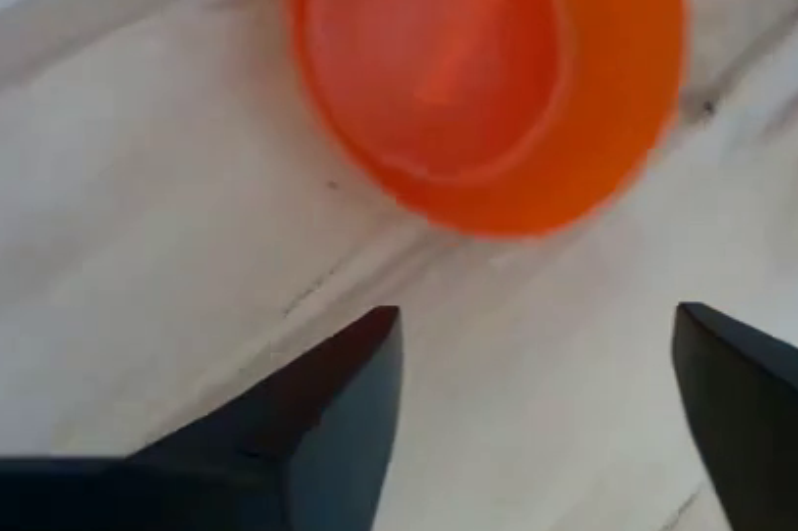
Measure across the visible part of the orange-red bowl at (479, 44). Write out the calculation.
Real span ≈ 11.6 cm
Edges: (295, 51), (685, 51)
Span in pixels = 685 - 295 = 390 px
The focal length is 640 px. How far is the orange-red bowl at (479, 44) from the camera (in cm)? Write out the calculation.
Distance from the camera = focal length · real span / span in pixels = 640 · 11.6 / 390 = 19.0 cm
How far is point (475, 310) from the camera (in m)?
0.211
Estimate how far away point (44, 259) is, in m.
0.162
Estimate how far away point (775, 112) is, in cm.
26.1
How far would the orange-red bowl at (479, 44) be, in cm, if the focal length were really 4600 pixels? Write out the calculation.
Distance from the camera = focal length · real span / span in pixels = 4600 · 11.6 / 390 = 136.8 cm
